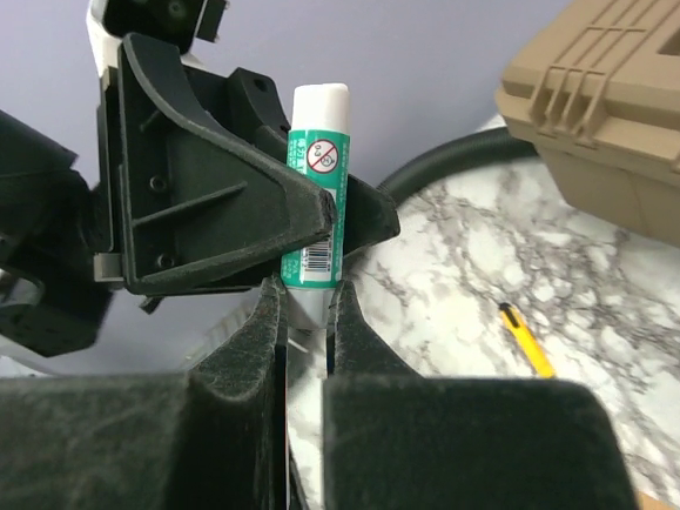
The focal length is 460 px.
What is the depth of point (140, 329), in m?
0.776
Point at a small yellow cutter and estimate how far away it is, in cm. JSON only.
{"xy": [514, 322], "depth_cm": 49.8}
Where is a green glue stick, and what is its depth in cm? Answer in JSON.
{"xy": [318, 134], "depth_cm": 13.5}
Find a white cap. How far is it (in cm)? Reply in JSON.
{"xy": [322, 105], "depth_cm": 13.6}
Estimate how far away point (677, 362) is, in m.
0.399
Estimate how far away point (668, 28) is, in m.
0.339
